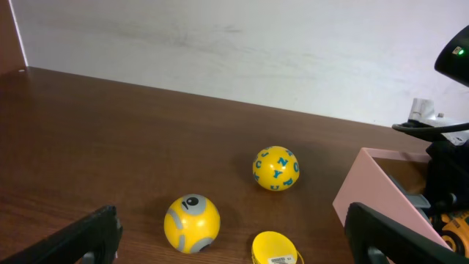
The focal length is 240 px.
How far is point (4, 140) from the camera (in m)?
0.36
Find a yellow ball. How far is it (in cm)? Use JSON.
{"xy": [193, 216], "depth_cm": 22.7}
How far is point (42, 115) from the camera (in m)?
0.43
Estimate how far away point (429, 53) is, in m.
0.54
